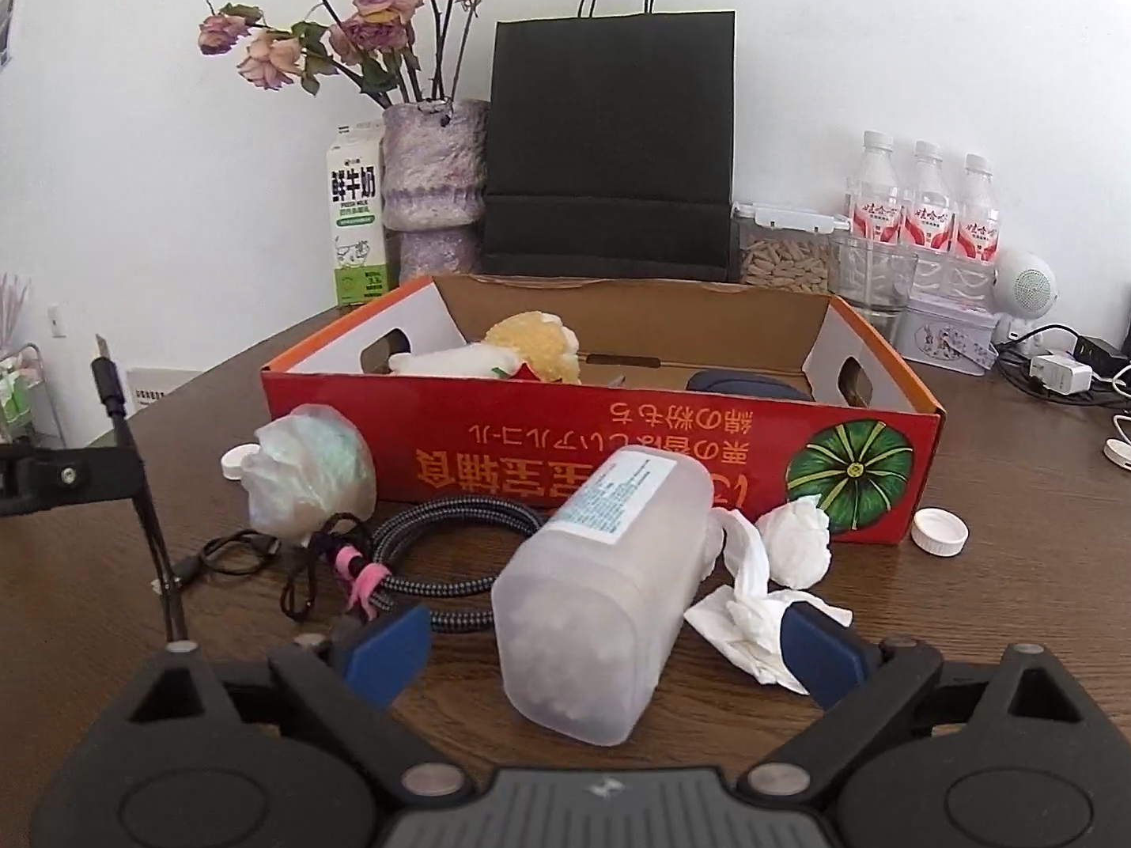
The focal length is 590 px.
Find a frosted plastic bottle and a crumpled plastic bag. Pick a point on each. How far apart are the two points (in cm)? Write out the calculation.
Frosted plastic bottle: at (607, 593), depth ≈ 14.6 cm
Crumpled plastic bag: at (312, 478), depth ≈ 22.6 cm
Offset in the image plane ≈ 12.8 cm
Depth offset = 22.6 - 14.6 = 8.0 cm
Total distance = sqrt(offset in the image plane^2 + depth offset^2) = sqrt(12.8^2 + 8.0^2) = 15.1 cm
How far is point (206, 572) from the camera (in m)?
0.233
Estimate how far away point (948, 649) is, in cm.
20.3
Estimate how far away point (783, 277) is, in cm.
54.3
